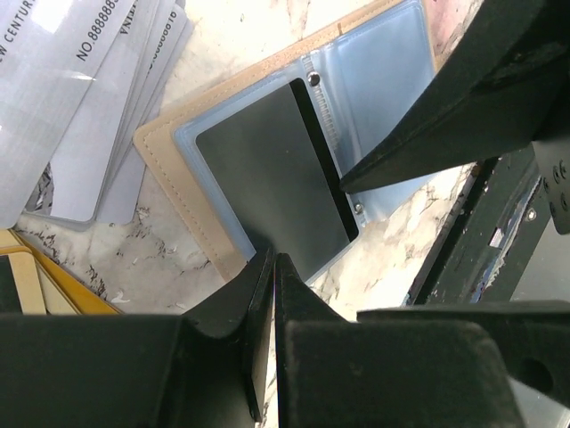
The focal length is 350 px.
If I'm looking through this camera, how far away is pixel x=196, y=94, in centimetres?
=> 13.3
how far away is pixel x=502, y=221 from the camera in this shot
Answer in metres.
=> 0.291
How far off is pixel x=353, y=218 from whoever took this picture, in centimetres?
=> 18.0
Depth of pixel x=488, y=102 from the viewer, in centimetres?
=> 9.9
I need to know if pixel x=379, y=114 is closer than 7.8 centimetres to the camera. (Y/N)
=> N.
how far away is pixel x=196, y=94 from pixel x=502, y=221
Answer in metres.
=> 0.272
